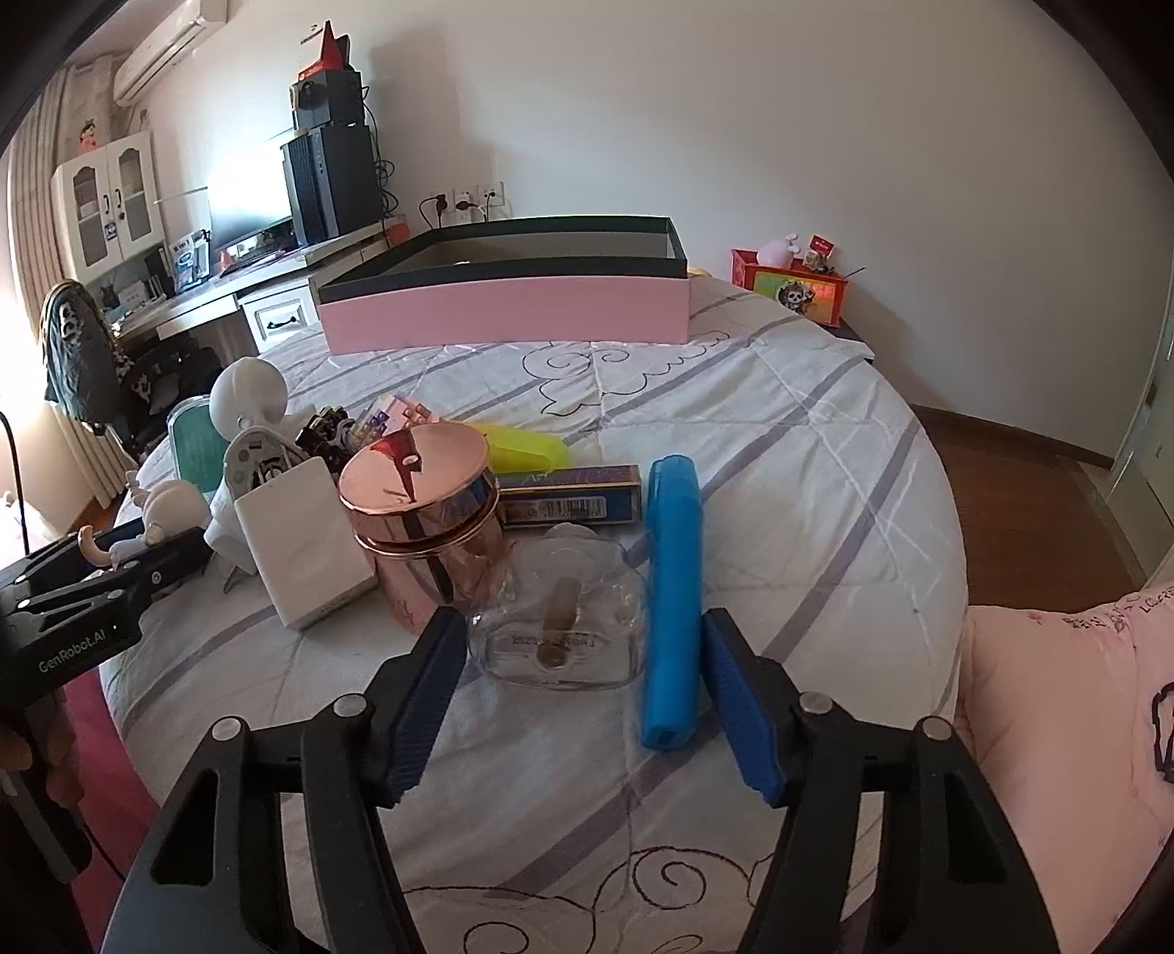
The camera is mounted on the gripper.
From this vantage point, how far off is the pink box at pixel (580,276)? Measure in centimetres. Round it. approximately 27 centimetres
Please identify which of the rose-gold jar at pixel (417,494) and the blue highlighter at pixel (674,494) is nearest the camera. the rose-gold jar
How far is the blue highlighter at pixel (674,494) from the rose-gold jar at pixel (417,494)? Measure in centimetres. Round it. approximately 8 centimetres
